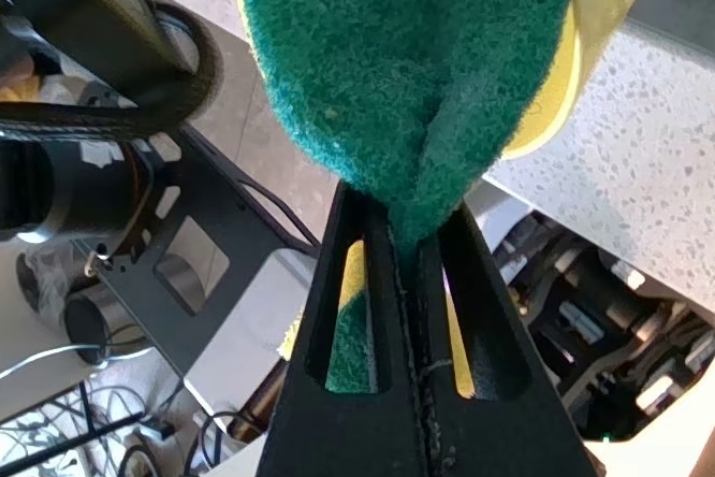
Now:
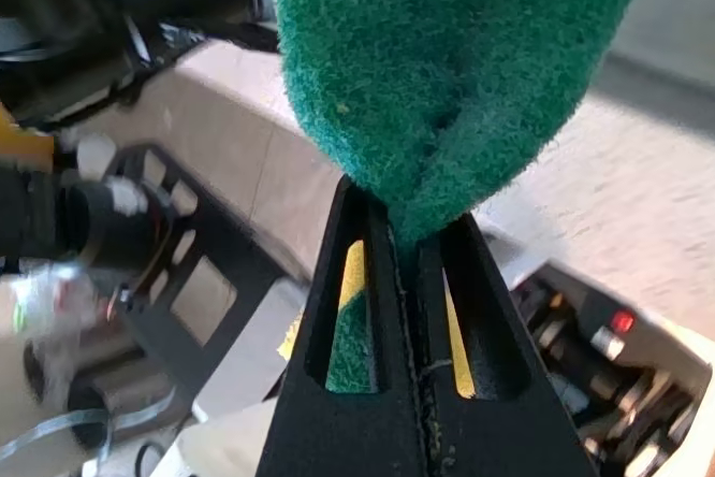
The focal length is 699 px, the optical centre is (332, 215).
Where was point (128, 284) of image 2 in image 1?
[106, 244]
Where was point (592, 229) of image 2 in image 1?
[671, 221]
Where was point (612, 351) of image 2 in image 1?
[632, 281]
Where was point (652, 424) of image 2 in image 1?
[667, 351]
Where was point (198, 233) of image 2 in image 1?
[182, 189]
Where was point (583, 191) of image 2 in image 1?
[664, 174]
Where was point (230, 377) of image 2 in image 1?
[225, 354]
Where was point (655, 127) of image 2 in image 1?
out of view
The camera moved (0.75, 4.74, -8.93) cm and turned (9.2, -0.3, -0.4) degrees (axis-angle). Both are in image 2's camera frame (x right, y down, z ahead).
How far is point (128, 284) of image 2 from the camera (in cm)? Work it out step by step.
In image 1: (106, 244)
Lens distortion: small
With the camera's turn undone = (106, 244) rotated by (-9.2, 0.3, 0.4) degrees = (105, 356)
Disparity in y = 356 − 284 = 72 px
Pixels from centre = 356 − 215 = 141 px
Depth = (focal length × move down − pixels from centre × move ahead) / disparity = (699 × 4.74 − 141 × (-8.93)) / 72 = (3313.26 − (-1259.13)) / 72 = 4572.39 / 72 = 63.5 cm
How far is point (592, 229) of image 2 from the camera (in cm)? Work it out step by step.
In image 1: (671, 221)
Lens distortion: small
With the camera's turn undone = (671, 221) rotated by (-9.2, 0.3, 0.4) degrees = (680, 337)
Disparity in y = 337 − 229 = 108 px
Pixels from centre = 337 − 215 = 122 px
Depth = (focal length × move down − pixels from centre × move ahead) / disparity = (699 × 4.74 − 122 × (-8.93)) / 108 = (3313.26 − (-1089.46)) / 108 = 4402.72 / 108 = 40.8 cm
